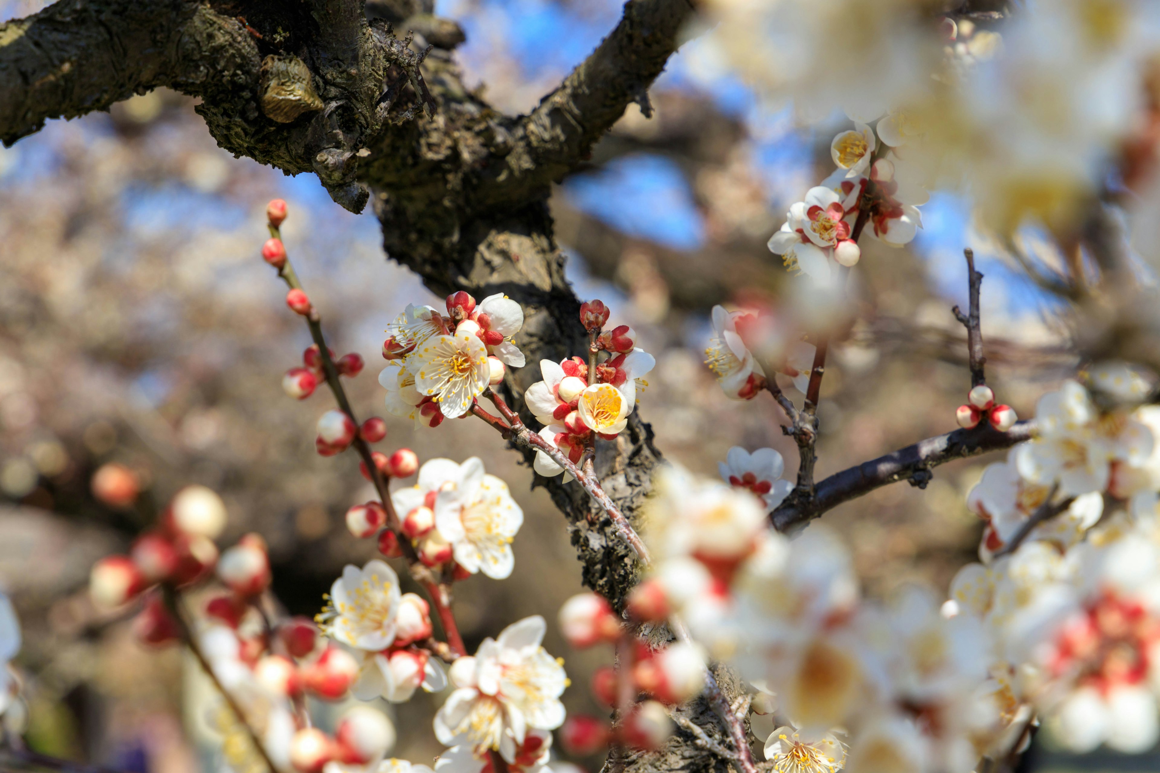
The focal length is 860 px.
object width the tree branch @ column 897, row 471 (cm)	0.6
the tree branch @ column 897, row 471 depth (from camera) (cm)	19.9
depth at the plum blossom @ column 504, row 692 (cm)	15.5
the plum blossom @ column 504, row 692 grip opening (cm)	2.8
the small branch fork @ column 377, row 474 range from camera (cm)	18.0
